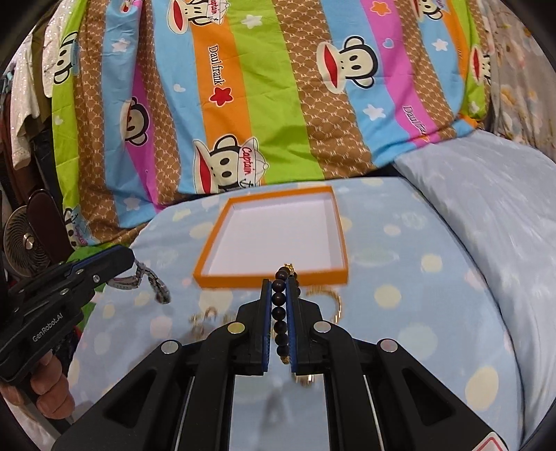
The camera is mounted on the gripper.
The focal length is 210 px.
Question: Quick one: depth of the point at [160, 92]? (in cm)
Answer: 50.4 cm

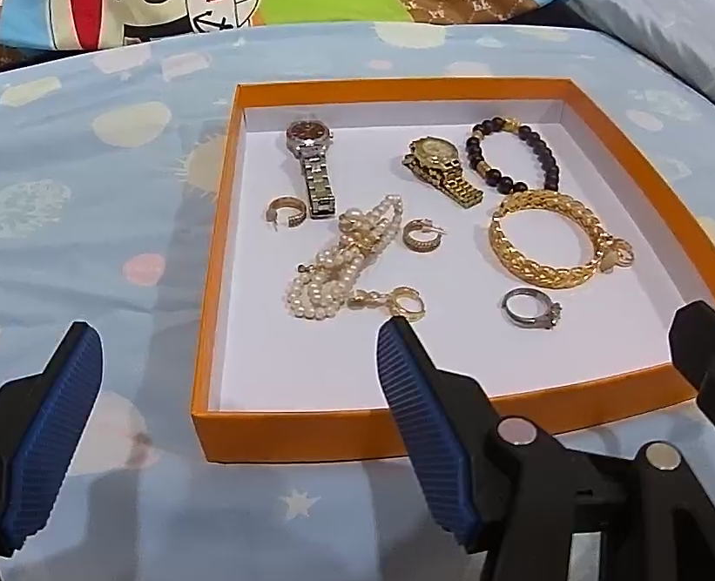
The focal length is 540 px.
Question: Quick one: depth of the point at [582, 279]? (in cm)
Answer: 22.3 cm

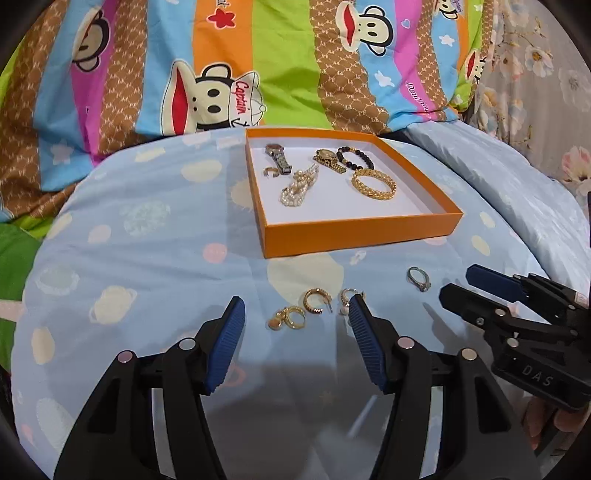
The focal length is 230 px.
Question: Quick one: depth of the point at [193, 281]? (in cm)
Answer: 14.5 cm

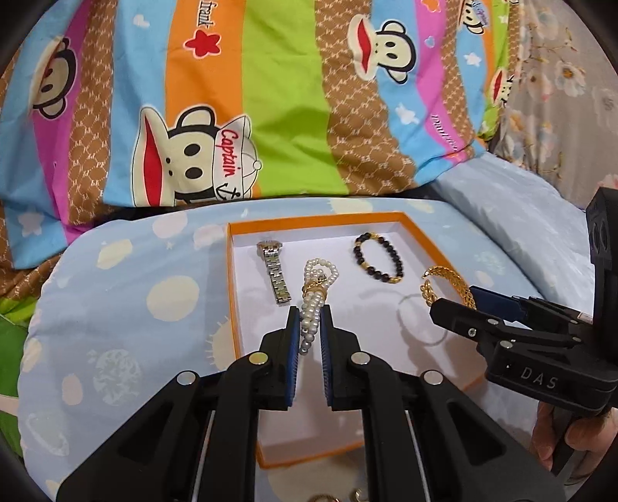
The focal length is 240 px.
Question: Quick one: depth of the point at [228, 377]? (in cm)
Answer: 6.2 cm

